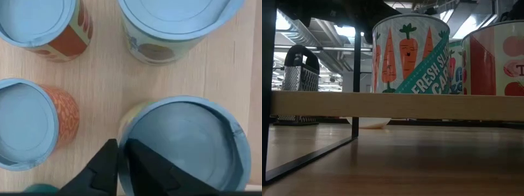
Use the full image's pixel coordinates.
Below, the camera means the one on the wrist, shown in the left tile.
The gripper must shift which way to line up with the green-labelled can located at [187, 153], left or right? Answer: right
